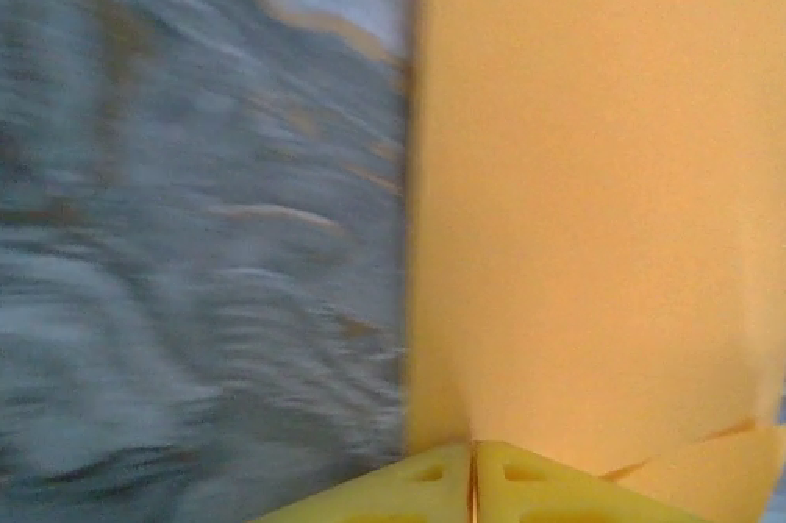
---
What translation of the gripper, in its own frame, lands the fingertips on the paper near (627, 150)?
In the end effector's own frame, reaching the paper near (627, 150) takes a move of 2.4 cm to the right, 4.3 cm up and 2.5 cm forward.

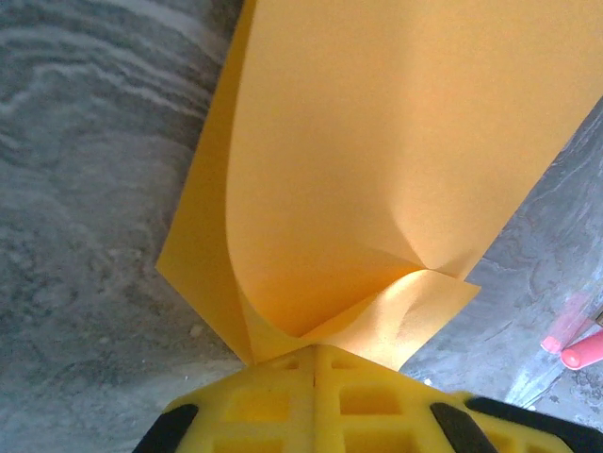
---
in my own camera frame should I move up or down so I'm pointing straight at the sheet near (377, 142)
In the wrist camera image, pointing straight at the sheet near (377, 142) requires the gripper to move up.

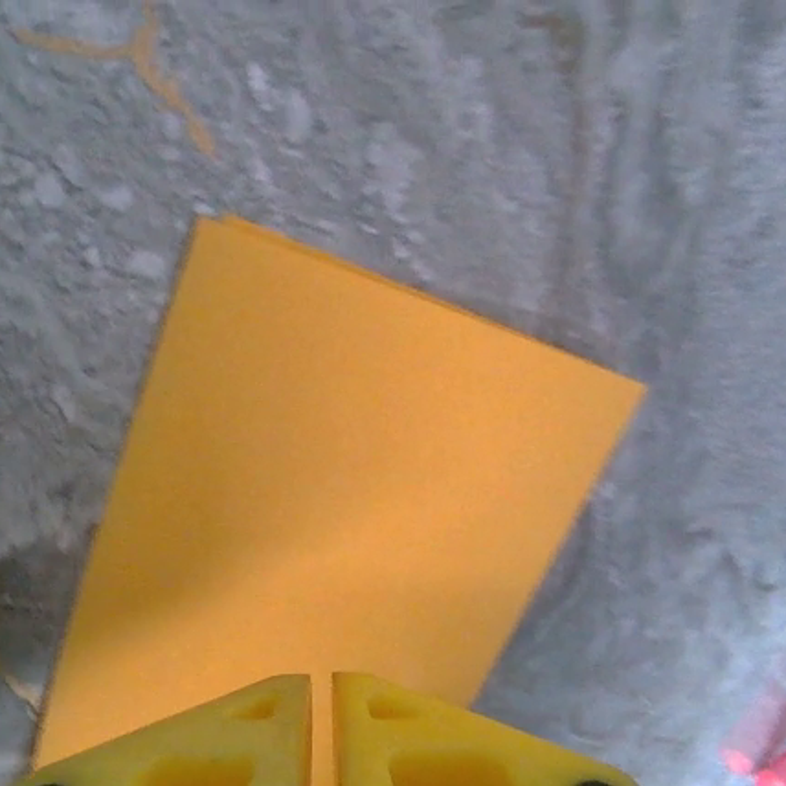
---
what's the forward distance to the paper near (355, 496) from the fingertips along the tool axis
Only counting the approach direction, the paper near (355, 496) is forward of the fingertip plane by 3.0 cm.

